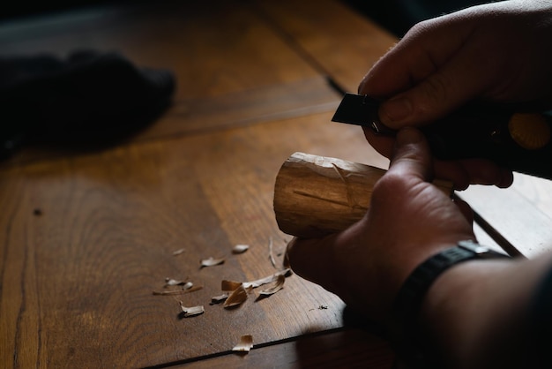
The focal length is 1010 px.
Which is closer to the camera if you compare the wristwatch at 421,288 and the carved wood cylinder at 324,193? the wristwatch
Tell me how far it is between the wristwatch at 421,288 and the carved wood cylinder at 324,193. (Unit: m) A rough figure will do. Best guess: 0.11 m.
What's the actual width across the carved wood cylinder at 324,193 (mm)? Roughly 49 mm.
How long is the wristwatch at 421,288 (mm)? About 70 mm, I think.
